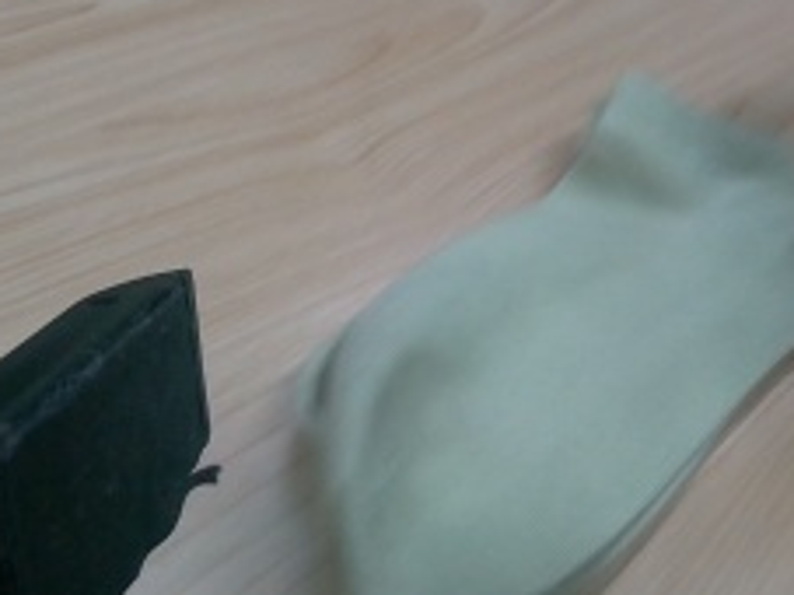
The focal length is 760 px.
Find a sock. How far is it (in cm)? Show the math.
Pixel: (578, 390)
Endpoints: (449, 246), (679, 477)
Span in pixels = sqrt((679 - 449)**2 + (477 - 246)**2) = 326 px
Actual span ~ 7.6 cm
Distance = focal length * actual span / span in pixels = 760 * 7.6 / 326 = 17.7 cm
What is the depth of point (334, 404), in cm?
15.2
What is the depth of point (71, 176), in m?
0.199
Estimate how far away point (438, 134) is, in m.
0.237
